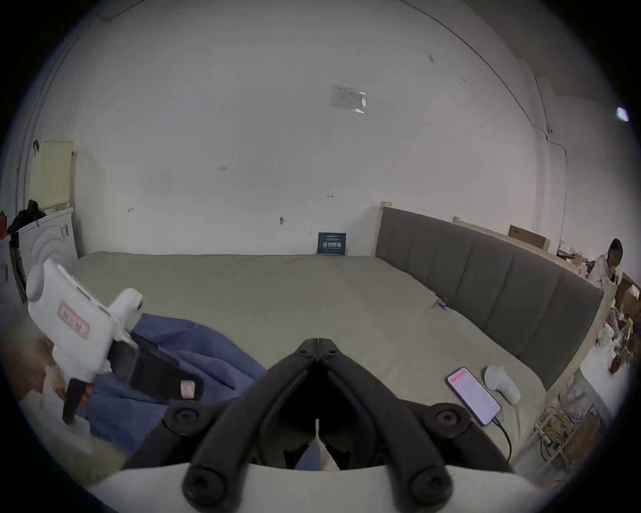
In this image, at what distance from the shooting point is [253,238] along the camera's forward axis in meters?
1.03

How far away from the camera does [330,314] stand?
1.784 feet

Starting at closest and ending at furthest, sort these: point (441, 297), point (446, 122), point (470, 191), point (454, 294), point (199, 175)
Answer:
point (454, 294) → point (441, 297) → point (199, 175) → point (446, 122) → point (470, 191)

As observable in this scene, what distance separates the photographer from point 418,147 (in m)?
1.09

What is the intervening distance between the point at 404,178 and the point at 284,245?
0.91 meters

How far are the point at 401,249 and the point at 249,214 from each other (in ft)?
2.69

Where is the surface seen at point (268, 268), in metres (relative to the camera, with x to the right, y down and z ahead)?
(-0.232, 0.050, 0.827)

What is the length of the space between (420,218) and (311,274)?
0.55 meters

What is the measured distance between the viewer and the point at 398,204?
1.20 metres

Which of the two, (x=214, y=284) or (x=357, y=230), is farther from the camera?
(x=357, y=230)

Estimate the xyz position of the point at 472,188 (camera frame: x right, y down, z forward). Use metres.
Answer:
(1.425, -0.639, 1.338)

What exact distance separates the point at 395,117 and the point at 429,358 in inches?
52.91

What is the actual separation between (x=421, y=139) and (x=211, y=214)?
1.47m

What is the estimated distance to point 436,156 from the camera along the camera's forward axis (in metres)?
1.15

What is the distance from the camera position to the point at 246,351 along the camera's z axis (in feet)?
1.24

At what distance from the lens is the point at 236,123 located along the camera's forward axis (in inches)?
31.09

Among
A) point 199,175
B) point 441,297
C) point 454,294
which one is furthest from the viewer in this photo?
point 199,175

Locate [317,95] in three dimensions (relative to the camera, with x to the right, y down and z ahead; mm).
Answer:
(-17, -928, 835)

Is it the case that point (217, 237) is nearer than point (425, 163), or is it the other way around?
point (217, 237)

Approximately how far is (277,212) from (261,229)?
0.429ft

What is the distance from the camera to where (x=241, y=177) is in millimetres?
901

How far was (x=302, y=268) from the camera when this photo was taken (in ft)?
2.82

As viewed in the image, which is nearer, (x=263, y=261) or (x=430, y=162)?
(x=263, y=261)
